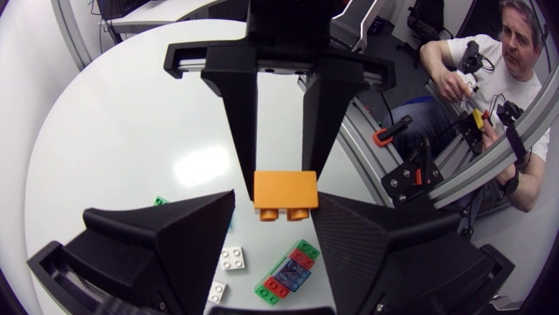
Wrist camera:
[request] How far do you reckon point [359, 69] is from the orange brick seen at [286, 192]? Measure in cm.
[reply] 8.4
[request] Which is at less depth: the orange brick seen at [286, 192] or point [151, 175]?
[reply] orange brick seen at [286, 192]
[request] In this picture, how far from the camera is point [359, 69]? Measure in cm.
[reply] 10.6
